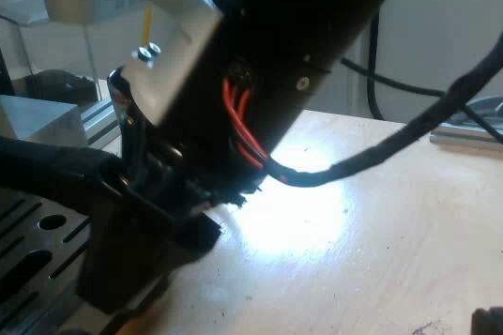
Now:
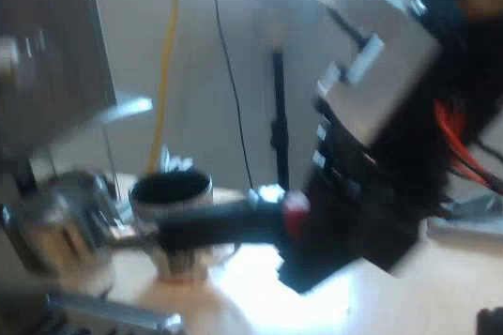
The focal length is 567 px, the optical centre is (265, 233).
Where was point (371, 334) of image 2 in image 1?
[368, 233]
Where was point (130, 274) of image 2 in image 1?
hidden
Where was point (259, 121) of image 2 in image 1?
hidden
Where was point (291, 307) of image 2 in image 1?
[284, 207]
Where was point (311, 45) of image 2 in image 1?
out of view
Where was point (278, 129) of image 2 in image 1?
hidden
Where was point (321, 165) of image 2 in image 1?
moved
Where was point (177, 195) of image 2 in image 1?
hidden
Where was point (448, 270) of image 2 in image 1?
[451, 173]
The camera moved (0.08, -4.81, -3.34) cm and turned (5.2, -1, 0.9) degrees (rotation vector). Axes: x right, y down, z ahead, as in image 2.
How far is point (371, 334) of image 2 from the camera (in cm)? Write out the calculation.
In image 1: (368, 233)
Lens distortion: small
With the camera's turn undone = (368, 233) rotated by (-5.2, 1, -0.9) degrees = (379, 283)
Parallax in y = 283 - 334 = -51 px
Pixels from centre = 283 - 233 = 50 px
Depth = (focal length × move down - pixels from centre × move ahead) / parallax = (567 × (-4.81) - 50 × (-3.34)) / (-51) = (-2727.27 - (-167)) / (-51) = -2560.27 / (-51) = 50.2 cm
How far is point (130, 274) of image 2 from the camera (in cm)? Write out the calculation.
In image 1: hidden, so can't triangulate
Depth ≈ 60.4 cm
